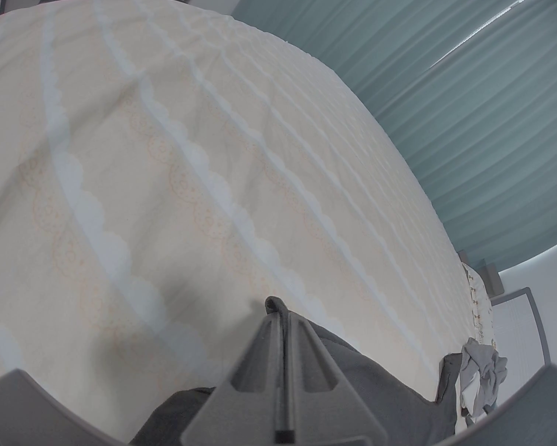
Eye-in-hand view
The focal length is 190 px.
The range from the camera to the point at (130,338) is 2.7 in.
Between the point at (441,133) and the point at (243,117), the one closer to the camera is the point at (243,117).
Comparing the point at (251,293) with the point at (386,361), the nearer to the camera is the point at (251,293).
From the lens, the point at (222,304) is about 4.0 in away.
